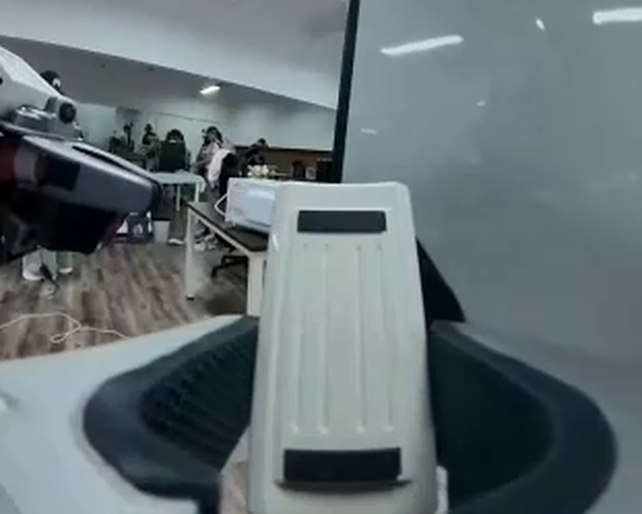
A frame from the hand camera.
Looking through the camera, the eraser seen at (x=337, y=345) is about 10 cm away.
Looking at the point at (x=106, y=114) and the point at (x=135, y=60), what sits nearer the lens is the point at (x=135, y=60).
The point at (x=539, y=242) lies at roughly 24 cm from the camera.
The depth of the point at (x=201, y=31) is 343 cm.
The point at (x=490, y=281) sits 28 cm from the camera.
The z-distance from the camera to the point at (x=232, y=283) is 320 cm.
